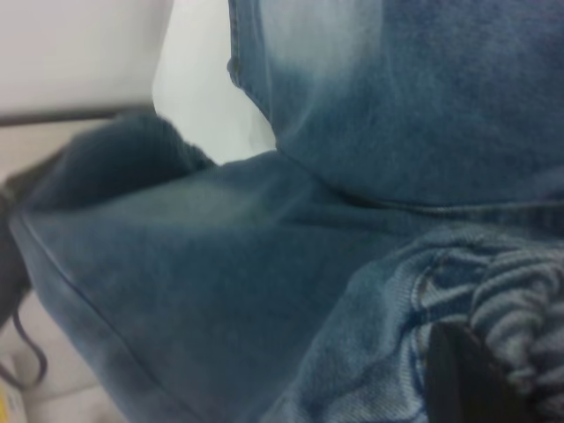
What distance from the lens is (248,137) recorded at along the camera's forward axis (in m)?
0.575

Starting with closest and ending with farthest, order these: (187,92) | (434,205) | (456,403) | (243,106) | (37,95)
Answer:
(456,403)
(434,205)
(243,106)
(187,92)
(37,95)

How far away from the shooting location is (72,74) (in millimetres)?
974

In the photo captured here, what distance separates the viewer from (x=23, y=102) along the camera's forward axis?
1028 mm

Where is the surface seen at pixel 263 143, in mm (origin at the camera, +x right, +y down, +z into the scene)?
(-14, -76, 546)

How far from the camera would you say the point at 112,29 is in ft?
2.870

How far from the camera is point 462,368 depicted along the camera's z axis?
10.0 centimetres

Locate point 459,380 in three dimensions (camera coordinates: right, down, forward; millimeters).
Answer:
(33, 29, 97)

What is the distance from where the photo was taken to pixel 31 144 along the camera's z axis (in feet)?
3.407

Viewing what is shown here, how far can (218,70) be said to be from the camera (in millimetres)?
612

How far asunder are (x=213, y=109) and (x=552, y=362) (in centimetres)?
59.2

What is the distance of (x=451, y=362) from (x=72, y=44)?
0.925 m

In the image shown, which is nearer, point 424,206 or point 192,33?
point 424,206

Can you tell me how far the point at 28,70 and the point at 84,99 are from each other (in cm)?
14.6

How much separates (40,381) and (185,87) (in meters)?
3.157

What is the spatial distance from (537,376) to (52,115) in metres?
1.138

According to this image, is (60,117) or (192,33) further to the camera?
(60,117)

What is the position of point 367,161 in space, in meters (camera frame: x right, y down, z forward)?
(0.047, -0.029, 0.282)

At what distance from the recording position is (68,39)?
87.7 centimetres

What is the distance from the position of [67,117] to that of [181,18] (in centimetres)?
52.4

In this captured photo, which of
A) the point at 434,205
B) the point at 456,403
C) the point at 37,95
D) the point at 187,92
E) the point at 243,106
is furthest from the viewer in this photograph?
the point at 37,95

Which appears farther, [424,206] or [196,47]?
[196,47]

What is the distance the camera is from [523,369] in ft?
0.382
